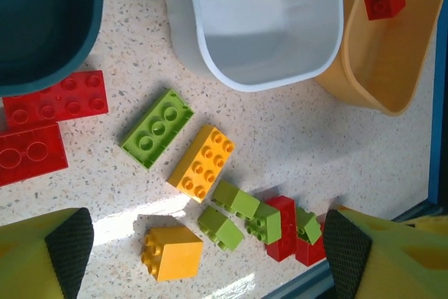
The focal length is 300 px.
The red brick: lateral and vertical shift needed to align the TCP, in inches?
Right 8.9 in / up 1.2 in.
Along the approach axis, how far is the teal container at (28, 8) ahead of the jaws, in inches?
Approximately 5.5 in.
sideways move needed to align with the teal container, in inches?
Left 4.8 in.
